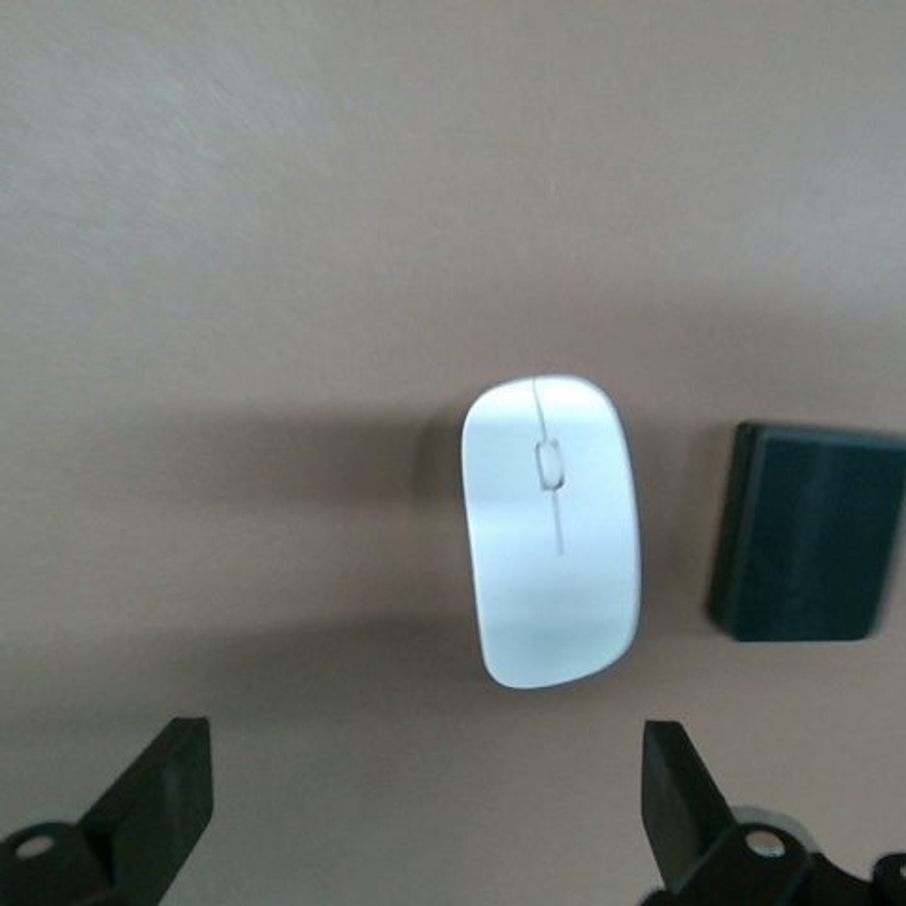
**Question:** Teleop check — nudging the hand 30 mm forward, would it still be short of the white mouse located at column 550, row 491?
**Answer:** yep

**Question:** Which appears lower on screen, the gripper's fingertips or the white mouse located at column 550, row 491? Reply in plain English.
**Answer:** The gripper's fingertips are lower in the image.

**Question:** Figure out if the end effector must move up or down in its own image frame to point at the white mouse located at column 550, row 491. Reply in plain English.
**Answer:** To point straight at the white mouse located at column 550, row 491, the robot's hand shifts in its camera picture up.

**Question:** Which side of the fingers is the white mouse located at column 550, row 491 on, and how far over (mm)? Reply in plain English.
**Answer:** The TCP must translate sideways to align with the white mouse located at column 550, row 491, by 35 mm to the right.

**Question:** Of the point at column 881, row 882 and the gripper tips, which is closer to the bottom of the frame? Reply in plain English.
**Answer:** The point at column 881, row 882 is nearer the bottom of the frame than the gripper tips.

